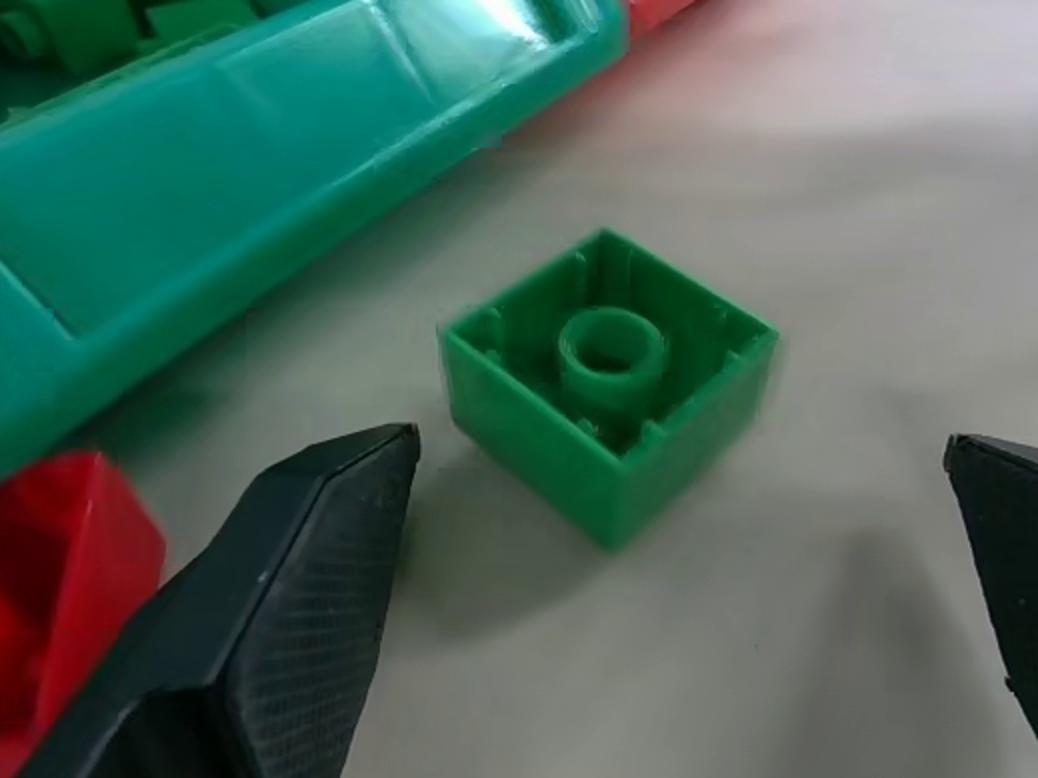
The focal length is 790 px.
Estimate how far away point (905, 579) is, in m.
0.10
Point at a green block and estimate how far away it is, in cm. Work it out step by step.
Position in the image: (605, 379)
Edge pixels: (516, 286), (709, 463)
Size in the image = sqrt((709 - 516)^2 + (463 - 286)^2) = 262 px
Real size: about 3.6 cm
Depth = focal length * real size / size in the image = 790 * 3.6 / 262 = 10.9 cm
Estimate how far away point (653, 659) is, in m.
0.10
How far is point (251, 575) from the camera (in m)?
0.06
